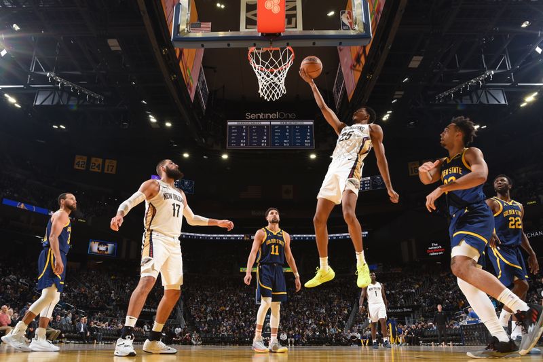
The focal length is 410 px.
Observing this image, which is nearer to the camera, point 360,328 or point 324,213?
point 324,213

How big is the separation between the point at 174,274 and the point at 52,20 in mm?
9995

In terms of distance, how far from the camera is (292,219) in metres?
28.7

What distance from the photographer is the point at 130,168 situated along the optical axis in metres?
25.5

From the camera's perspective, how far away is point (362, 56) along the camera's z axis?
11.2 meters

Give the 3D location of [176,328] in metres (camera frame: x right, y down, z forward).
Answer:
(-4.71, 7.33, 20.31)

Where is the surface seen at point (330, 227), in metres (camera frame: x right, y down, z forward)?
(4.24, 3.38, 29.45)

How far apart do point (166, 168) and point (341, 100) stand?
1059cm

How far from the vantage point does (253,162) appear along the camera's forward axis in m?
25.5

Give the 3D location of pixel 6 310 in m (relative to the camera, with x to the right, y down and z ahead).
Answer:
(-6.44, 3.15, 9.91)

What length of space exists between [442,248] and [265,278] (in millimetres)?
21612

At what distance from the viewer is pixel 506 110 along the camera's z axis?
18938 mm

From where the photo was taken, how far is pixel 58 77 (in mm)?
14844

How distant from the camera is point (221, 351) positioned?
7723 mm

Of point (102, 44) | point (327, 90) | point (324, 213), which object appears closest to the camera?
point (324, 213)

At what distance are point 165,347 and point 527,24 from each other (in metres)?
13.2

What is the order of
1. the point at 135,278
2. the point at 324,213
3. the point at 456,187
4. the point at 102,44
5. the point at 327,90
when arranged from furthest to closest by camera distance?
the point at 135,278, the point at 327,90, the point at 102,44, the point at 324,213, the point at 456,187

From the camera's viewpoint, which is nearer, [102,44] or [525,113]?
[102,44]

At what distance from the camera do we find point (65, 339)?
14156mm

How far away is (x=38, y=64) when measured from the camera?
50.5 ft

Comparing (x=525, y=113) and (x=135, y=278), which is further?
(x=135, y=278)

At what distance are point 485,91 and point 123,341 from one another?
645 inches

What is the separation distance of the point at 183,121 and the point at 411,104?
31.6ft
